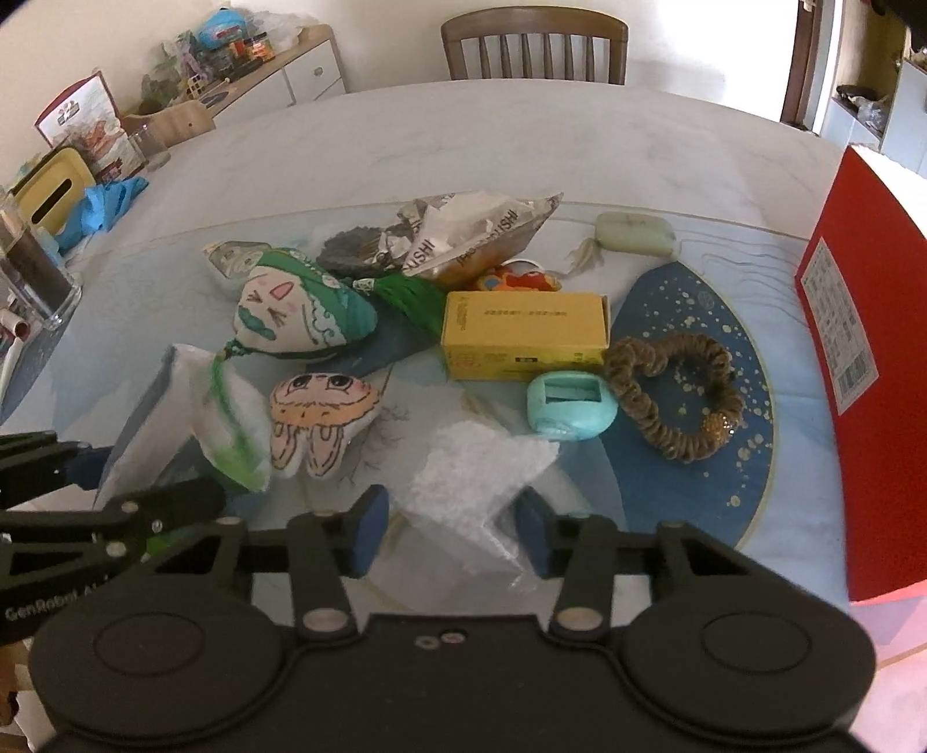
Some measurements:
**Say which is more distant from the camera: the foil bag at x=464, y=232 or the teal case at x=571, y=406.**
foil bag

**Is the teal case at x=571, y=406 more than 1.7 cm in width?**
yep

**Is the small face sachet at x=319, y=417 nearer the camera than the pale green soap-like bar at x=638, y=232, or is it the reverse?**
small face sachet

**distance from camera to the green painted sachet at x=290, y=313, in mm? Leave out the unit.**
198

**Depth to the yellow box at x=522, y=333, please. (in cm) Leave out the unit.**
18.0

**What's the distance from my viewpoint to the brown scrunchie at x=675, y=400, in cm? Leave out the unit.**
18.6

